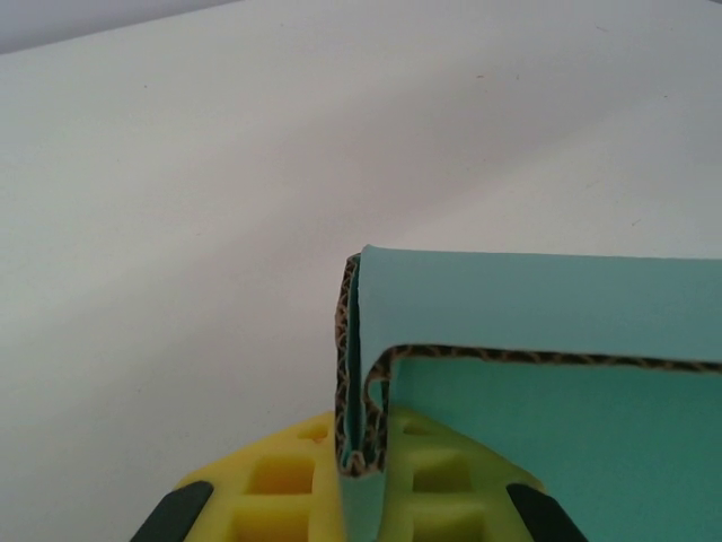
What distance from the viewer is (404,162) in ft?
0.831

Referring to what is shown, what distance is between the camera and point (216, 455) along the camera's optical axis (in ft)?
0.480

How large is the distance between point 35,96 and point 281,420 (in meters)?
0.284

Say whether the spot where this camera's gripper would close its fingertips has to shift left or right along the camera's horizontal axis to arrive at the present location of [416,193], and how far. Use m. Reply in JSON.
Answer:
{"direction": "right", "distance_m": 0.030}

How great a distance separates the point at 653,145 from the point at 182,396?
29.9 cm

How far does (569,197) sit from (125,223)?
22.9cm

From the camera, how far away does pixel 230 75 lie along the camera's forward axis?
315mm

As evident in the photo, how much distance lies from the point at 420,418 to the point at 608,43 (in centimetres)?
41.2

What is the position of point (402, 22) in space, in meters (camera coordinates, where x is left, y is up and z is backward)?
(-0.040, 0.219, -0.387)

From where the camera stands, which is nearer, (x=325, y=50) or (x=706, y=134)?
(x=706, y=134)

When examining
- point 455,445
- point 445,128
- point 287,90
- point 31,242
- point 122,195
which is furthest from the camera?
point 287,90

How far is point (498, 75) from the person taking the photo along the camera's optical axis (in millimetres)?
326

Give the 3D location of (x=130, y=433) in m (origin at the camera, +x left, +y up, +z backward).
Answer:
(0.077, -0.055, -0.150)

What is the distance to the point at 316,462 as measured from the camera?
7.0cm

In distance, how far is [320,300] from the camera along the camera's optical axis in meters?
0.188

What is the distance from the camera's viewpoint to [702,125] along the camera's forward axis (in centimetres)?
28.9

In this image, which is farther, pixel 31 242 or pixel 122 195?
pixel 122 195

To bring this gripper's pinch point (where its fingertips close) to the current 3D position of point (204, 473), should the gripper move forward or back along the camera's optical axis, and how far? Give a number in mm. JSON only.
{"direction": "back", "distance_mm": 26}

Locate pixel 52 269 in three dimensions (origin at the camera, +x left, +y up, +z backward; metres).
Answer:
(0.136, 0.001, -0.196)

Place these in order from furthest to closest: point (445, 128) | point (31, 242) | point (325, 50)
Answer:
point (325, 50) > point (445, 128) > point (31, 242)

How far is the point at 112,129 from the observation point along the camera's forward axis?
26.7cm

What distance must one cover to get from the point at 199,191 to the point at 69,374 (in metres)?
0.108

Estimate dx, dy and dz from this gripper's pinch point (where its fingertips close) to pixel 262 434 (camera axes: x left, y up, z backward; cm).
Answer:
(3.4, -2.1, -5.8)

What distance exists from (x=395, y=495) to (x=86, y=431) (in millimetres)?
135

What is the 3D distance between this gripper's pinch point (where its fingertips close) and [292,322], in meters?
0.093

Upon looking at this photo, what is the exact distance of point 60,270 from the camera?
19.5 cm

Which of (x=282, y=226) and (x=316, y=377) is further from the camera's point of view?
(x=282, y=226)
